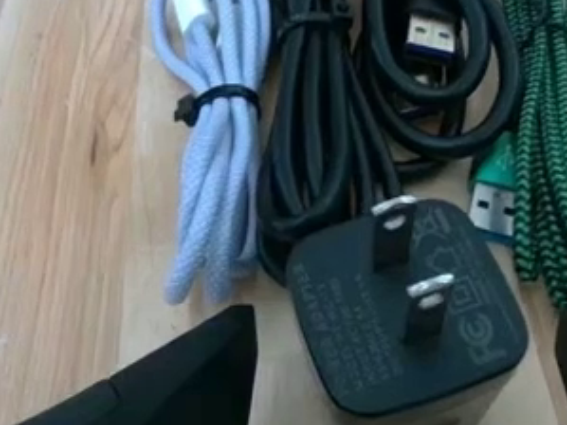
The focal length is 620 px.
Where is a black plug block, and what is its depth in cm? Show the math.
Pixel: (366, 312)
Edge pixels: (311, 357), (511, 290)
Apparent span = sqrt((511 - 311)^2 + (357 - 290)^2) = 211 px
Real span ≈ 3.3 cm
Distance from the camera = focal length * real span / apparent span = 620 * 3.3 / 211 = 9.7 cm
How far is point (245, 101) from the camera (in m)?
0.152
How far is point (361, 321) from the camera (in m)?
0.095
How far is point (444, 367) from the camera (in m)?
0.092
